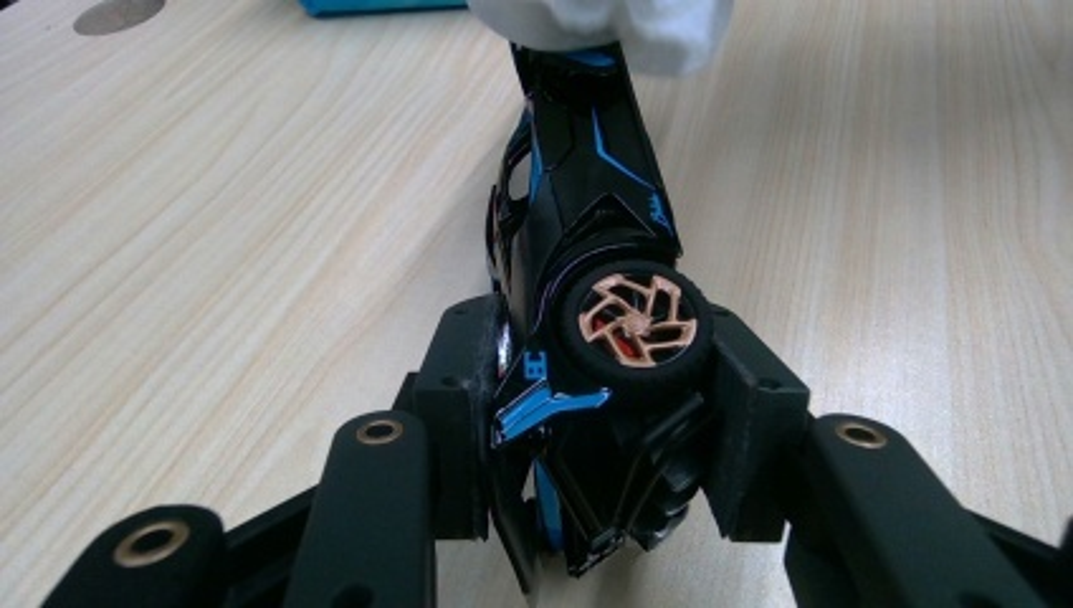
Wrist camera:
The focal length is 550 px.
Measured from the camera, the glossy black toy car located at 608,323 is 0.082 metres away.
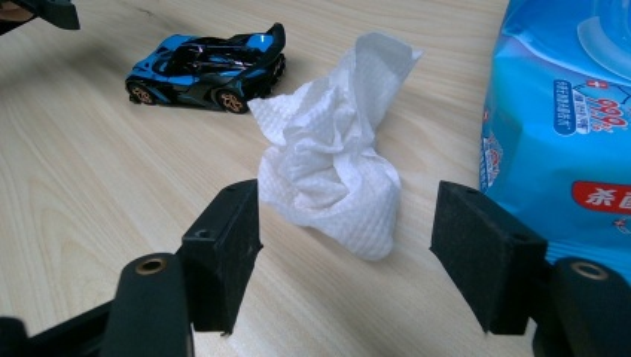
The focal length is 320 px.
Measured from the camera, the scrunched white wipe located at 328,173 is 0.146 metres away.
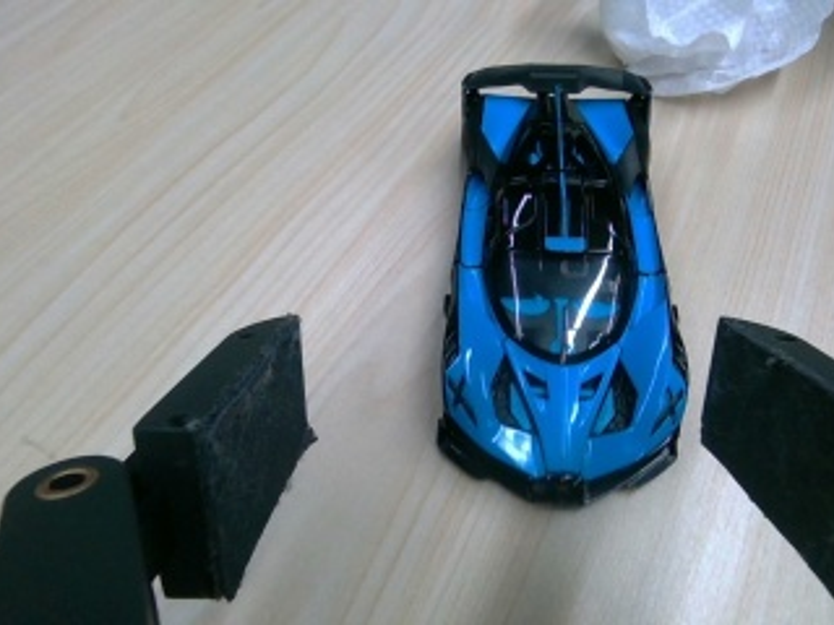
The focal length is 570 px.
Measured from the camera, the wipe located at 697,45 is 0.231 metres away.
